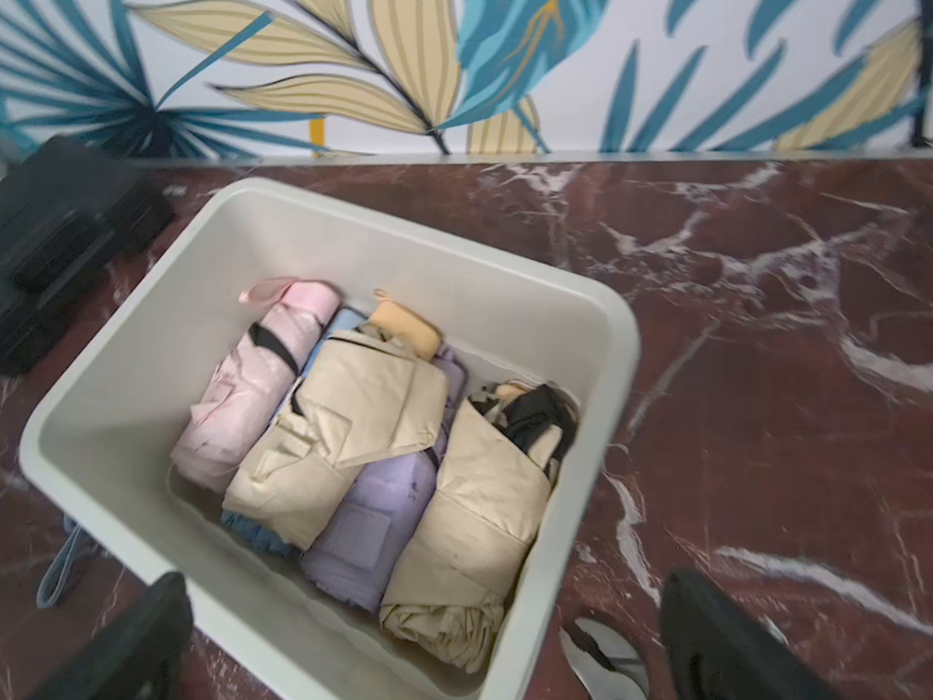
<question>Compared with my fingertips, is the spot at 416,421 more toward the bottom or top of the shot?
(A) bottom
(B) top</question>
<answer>(B)</answer>
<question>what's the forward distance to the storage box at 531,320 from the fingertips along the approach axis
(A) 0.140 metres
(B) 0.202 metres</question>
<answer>(B)</answer>
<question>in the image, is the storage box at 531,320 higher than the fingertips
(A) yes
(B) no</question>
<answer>(A)</answer>
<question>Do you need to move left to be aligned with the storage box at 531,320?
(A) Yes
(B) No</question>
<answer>(B)</answer>
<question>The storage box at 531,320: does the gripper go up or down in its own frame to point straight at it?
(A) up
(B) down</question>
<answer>(B)</answer>
